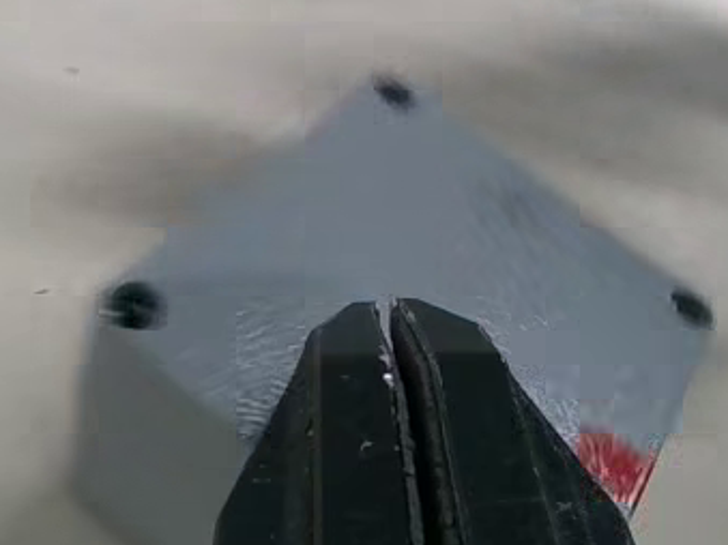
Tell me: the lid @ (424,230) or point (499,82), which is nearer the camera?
the lid @ (424,230)

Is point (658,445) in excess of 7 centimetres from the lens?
yes

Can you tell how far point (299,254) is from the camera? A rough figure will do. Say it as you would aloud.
twelve centimetres

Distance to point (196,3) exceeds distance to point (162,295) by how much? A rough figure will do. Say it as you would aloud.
thirteen centimetres

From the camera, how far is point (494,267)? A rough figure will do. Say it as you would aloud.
thirteen centimetres

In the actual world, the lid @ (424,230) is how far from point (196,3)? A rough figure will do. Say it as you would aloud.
fourteen centimetres

